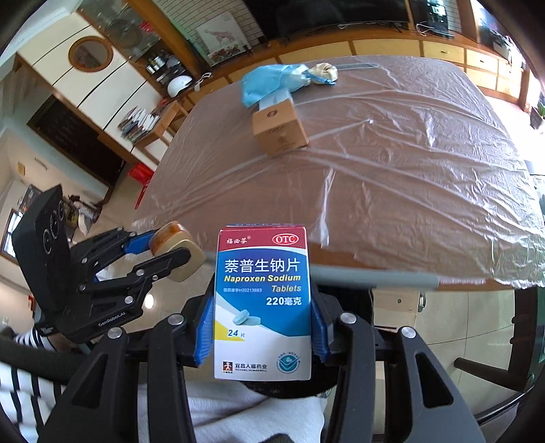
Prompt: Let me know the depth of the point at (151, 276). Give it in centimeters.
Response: about 15.6 centimeters

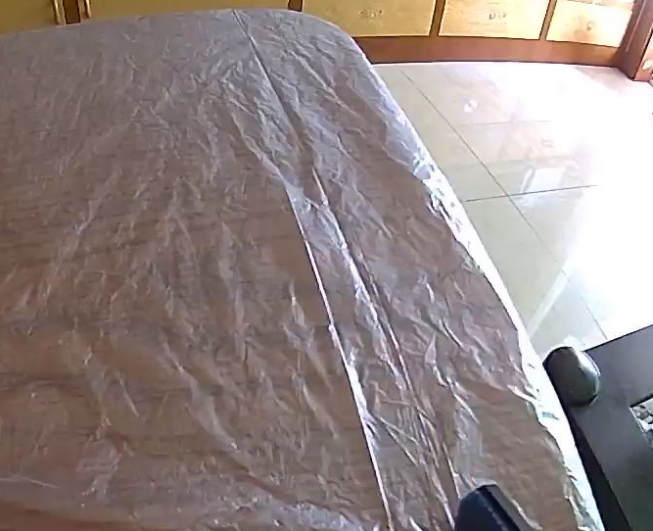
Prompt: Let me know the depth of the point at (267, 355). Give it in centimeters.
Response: about 13.0 centimeters

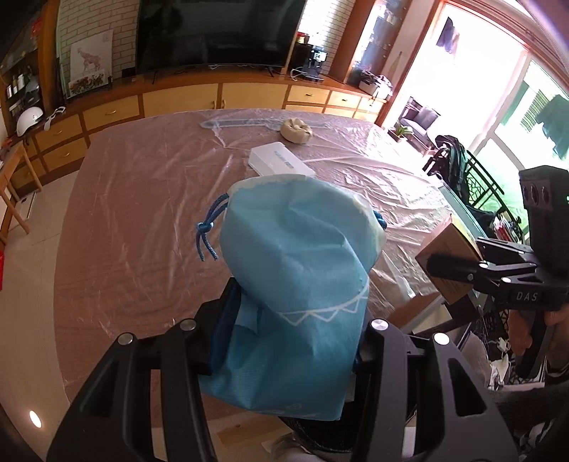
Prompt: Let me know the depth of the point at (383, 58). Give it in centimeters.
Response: about 180.1 centimeters

